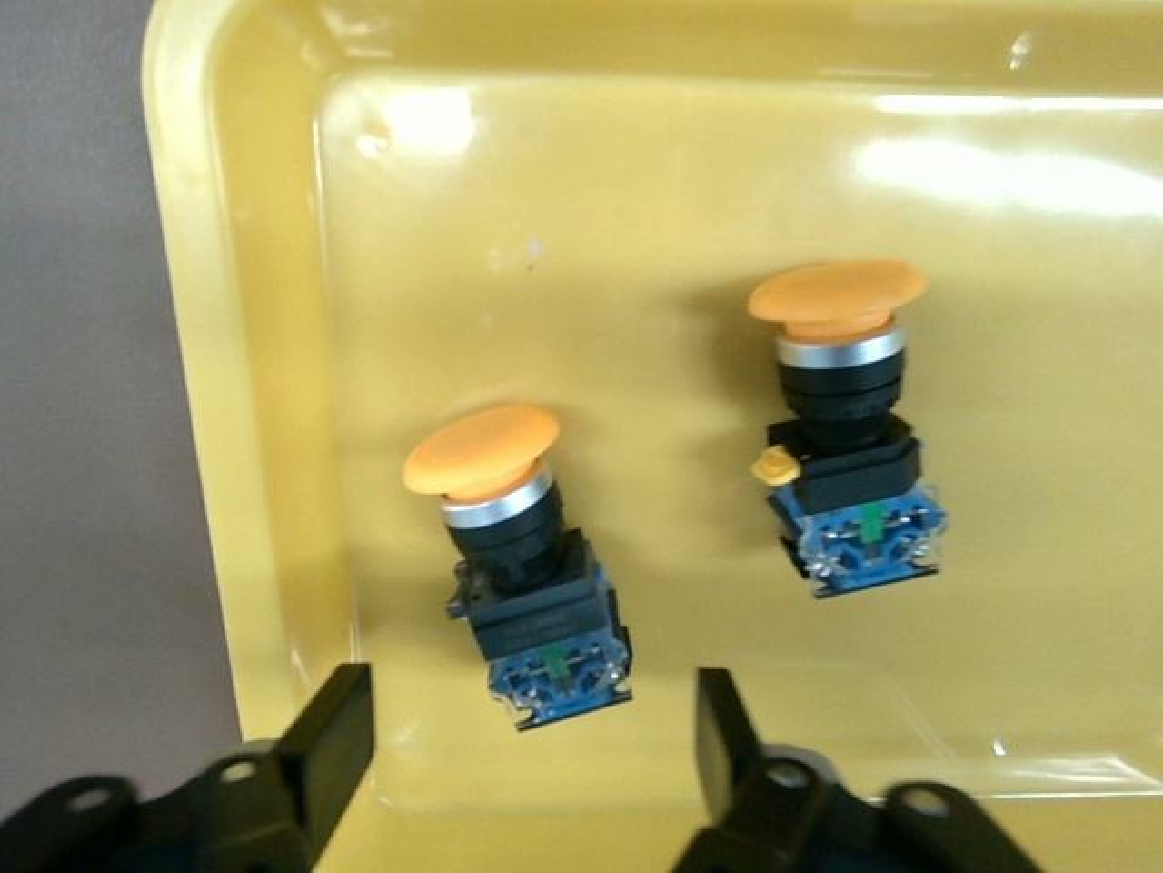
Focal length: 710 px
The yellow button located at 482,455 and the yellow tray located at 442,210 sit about 6.2 cm from each other.
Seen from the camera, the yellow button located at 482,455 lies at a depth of 16.2 cm.
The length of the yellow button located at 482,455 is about 3.7 cm.
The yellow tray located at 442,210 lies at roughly 17.2 cm from the camera.
